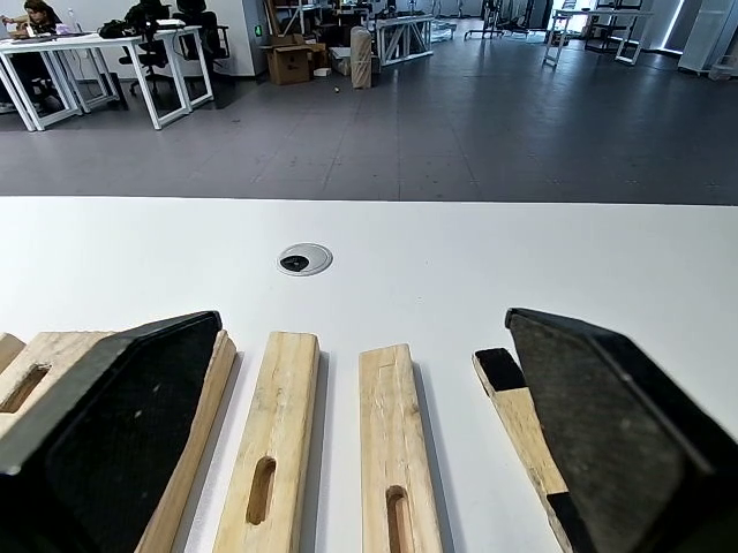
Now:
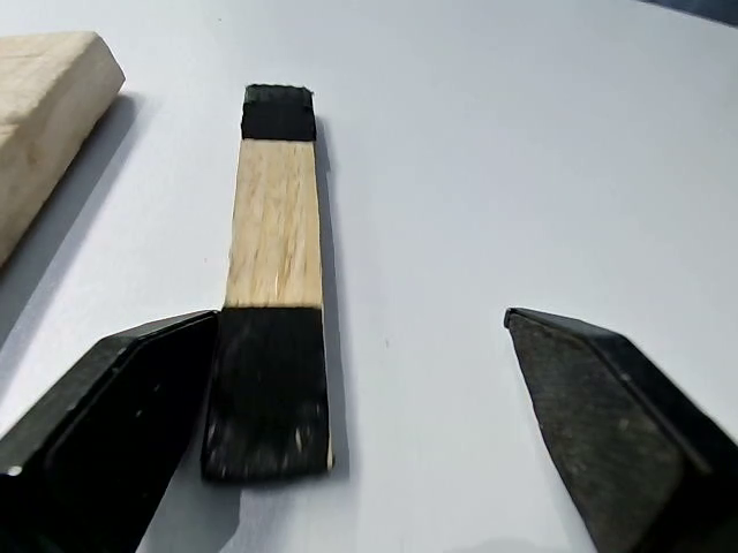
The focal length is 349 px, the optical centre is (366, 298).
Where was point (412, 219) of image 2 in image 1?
hidden
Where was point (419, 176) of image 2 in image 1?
hidden
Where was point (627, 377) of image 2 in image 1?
on the gripper
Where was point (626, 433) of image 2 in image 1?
on the gripper
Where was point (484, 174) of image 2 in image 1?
hidden
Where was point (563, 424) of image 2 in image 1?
on the gripper
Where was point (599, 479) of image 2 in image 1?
on the gripper
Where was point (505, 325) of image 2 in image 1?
on the gripper
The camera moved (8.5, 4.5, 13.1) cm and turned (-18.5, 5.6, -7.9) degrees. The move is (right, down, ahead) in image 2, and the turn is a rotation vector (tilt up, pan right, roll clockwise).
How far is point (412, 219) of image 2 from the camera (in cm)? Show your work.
In image 1: hidden, so can't triangulate
Depth by eye ≈ 13.1 cm
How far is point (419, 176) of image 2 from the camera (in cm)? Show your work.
In image 1: hidden, so can't triangulate
Depth by eye ≈ 14.4 cm
